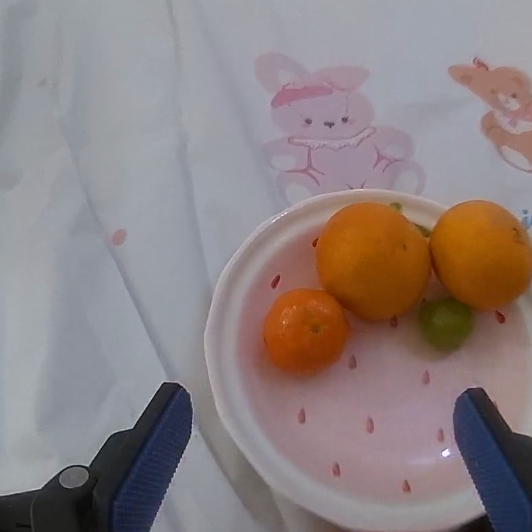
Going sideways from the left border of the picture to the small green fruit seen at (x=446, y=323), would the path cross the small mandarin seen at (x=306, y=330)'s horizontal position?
Yes
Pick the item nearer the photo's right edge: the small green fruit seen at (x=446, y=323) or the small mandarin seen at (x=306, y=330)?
The small green fruit
